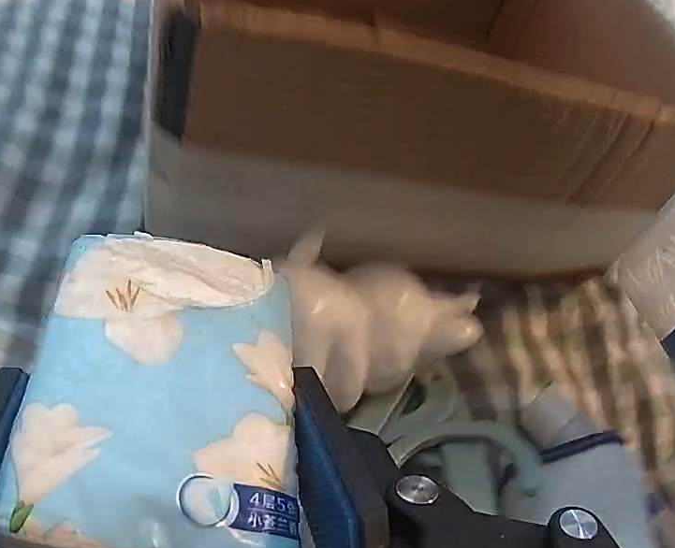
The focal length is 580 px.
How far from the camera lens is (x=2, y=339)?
0.16 meters

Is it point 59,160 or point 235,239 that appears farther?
point 59,160

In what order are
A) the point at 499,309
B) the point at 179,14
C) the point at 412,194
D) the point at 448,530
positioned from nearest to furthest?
1. the point at 448,530
2. the point at 179,14
3. the point at 412,194
4. the point at 499,309

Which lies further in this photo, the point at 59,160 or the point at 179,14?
the point at 59,160

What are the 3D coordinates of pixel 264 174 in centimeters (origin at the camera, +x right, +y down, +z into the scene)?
(-2.1, -2.9, 16.8)

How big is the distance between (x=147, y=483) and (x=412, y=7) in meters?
0.32

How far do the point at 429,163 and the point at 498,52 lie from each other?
0.20m

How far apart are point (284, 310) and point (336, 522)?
4.9 cm

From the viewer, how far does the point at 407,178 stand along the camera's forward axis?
17.8 centimetres

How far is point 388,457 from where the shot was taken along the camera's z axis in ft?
0.31

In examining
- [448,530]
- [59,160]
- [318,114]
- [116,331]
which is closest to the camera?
[448,530]

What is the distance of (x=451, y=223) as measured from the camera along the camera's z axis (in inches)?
8.02

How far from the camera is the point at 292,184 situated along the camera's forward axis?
173mm

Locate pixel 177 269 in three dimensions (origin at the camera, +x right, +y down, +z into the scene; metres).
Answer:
(-0.033, -0.001, 0.114)

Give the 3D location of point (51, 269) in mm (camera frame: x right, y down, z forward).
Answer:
(-103, -1, 191)

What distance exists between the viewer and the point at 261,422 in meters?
0.10

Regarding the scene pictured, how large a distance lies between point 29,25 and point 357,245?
8.11 inches

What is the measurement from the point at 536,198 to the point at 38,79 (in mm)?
225

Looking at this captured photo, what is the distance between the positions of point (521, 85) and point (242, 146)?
83 mm

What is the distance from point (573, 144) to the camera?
0.18m

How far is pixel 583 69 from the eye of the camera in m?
0.26

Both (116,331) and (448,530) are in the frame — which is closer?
(448,530)

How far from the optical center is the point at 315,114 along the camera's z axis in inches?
5.94
